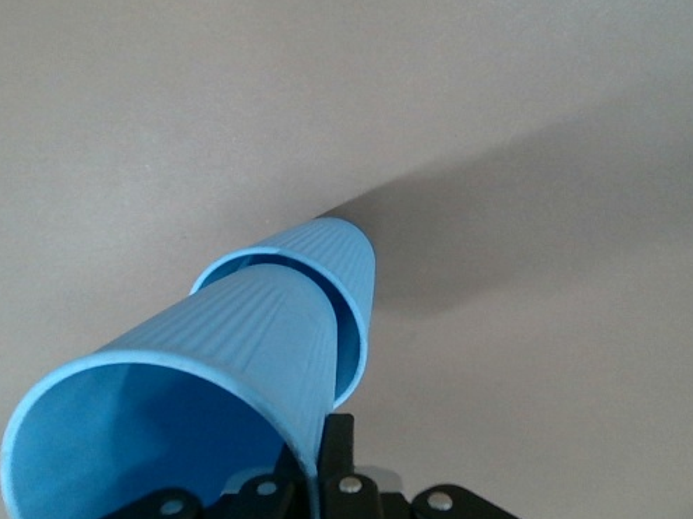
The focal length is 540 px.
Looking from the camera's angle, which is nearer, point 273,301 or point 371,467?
point 273,301

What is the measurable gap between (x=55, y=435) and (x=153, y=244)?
229mm

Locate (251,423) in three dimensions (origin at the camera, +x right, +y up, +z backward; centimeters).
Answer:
(-3.4, -5.9, -19.7)

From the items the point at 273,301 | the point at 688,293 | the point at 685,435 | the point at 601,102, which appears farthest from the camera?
the point at 685,435

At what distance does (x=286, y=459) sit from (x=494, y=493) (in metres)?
0.282

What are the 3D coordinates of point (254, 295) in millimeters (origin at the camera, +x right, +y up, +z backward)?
(-27, -10, -159)

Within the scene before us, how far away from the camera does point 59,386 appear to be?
13.4cm

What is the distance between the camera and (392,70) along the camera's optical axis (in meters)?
0.290

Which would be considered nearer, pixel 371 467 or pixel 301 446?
pixel 301 446

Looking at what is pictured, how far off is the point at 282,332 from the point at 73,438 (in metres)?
0.063

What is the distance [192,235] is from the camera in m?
0.348

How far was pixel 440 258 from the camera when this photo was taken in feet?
1.048

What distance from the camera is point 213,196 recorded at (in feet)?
1.101

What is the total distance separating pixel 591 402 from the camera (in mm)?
330

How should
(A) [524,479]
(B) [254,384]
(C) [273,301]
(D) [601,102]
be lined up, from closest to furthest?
(B) [254,384] → (C) [273,301] → (D) [601,102] → (A) [524,479]

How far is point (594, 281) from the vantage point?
30.5 cm

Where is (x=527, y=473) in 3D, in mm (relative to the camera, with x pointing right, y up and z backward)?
(119, -141, -357)

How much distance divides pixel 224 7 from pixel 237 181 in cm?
9.8

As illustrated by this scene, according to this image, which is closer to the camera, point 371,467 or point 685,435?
point 685,435

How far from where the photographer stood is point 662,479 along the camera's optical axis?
33.7cm

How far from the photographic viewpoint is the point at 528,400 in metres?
0.338

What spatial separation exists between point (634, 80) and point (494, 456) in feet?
0.798

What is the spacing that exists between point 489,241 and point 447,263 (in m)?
0.028
